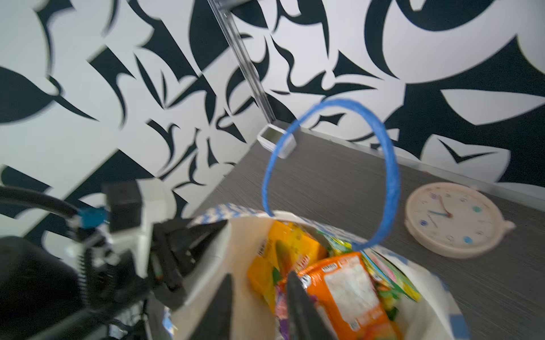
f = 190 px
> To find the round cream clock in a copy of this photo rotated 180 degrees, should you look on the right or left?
left
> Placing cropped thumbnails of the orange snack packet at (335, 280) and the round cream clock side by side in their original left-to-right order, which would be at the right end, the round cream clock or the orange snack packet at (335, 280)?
the round cream clock
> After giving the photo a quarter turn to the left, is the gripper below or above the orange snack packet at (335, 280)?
below
